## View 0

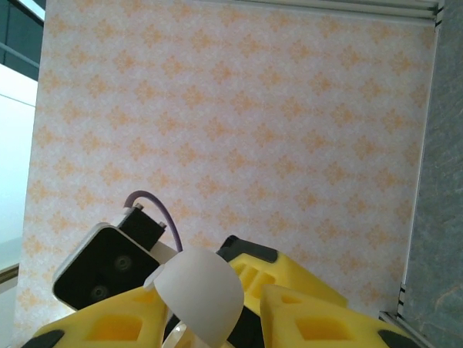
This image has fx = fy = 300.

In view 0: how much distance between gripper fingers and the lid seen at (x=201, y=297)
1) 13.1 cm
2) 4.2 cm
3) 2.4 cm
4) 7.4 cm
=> 3
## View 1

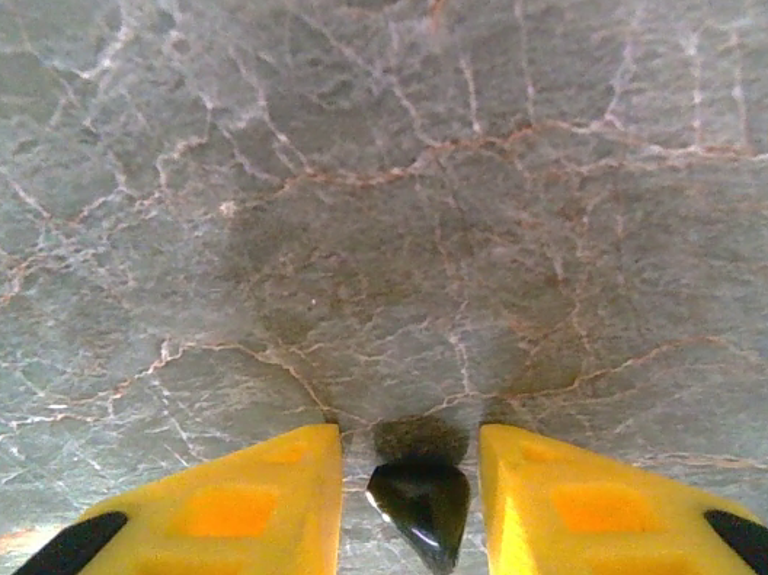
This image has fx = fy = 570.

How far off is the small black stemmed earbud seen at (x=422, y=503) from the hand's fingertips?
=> 0.8 cm
